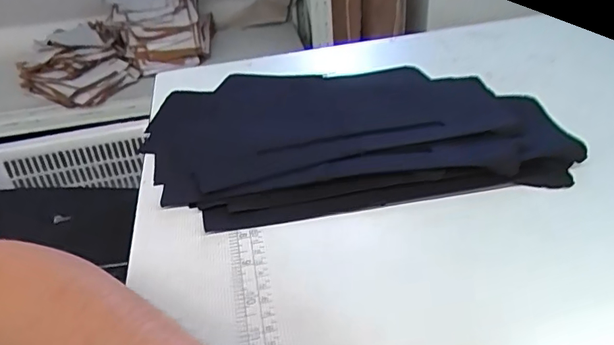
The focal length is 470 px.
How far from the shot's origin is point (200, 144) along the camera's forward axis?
15.50 inches

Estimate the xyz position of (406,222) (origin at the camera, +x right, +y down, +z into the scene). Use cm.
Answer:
(6.8, 3.4, 32.0)

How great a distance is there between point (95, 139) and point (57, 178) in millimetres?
88

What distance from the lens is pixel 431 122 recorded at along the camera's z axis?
0.40 m

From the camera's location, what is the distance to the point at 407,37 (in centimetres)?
58.1

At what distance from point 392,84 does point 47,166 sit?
20.21 inches

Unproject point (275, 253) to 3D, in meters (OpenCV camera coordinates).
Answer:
(-0.020, 0.052, 0.301)

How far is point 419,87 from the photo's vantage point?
1.540 feet

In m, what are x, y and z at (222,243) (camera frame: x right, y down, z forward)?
(-0.056, 0.047, 0.309)

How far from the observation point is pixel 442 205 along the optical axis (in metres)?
0.33

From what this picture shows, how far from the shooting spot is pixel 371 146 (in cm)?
36.4

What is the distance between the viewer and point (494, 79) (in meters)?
0.49

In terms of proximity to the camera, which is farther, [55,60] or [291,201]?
[55,60]

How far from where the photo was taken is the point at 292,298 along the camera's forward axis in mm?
270

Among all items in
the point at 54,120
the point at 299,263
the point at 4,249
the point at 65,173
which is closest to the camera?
the point at 4,249

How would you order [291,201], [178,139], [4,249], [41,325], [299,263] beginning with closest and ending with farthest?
[41,325] < [4,249] < [299,263] < [291,201] < [178,139]

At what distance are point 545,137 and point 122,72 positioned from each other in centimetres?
177.1

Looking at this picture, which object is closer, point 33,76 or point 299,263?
point 299,263

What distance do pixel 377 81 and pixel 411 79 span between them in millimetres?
36

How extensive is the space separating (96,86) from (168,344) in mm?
1698

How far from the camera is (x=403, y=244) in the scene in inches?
12.12

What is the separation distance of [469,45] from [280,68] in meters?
0.24

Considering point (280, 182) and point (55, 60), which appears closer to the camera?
point (280, 182)
